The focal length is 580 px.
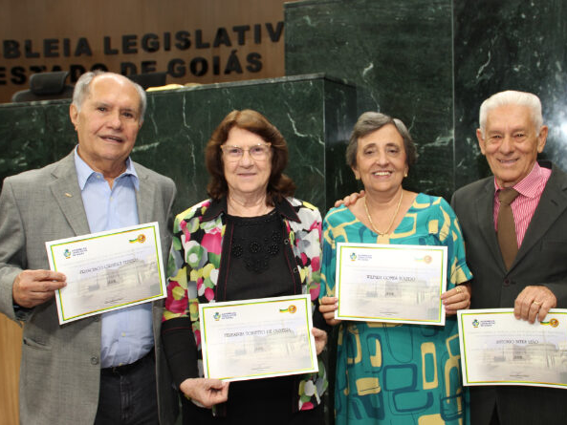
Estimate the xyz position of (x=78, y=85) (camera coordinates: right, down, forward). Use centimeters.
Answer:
(-71, -44, 204)

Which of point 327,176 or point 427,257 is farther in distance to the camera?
point 327,176

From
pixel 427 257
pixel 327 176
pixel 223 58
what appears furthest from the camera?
pixel 223 58

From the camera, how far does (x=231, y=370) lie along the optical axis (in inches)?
70.3

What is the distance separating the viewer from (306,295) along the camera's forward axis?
1.79 meters

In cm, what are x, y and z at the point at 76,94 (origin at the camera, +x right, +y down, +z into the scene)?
(-72, -42, 205)

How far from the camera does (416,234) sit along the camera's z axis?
1.99 m

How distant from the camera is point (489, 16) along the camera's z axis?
9.48 ft

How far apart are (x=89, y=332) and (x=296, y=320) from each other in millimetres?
667

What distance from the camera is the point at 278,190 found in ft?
6.71

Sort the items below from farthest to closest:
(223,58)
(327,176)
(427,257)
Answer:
1. (223,58)
2. (327,176)
3. (427,257)

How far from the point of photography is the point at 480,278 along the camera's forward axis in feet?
6.49

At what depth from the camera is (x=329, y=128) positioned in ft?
9.27

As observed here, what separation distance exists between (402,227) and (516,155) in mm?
469

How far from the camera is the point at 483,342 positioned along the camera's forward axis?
1.82 m

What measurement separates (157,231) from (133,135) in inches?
16.3

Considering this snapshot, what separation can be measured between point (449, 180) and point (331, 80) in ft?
2.65

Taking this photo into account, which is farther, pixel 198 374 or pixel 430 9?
pixel 430 9

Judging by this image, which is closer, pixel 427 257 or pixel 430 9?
pixel 427 257

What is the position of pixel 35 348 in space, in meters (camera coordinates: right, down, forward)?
(-0.80, 0.44, 1.89)

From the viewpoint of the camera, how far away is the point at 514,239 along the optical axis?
1.96m

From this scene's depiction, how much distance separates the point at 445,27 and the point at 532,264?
1512mm

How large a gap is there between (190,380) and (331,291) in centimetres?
55
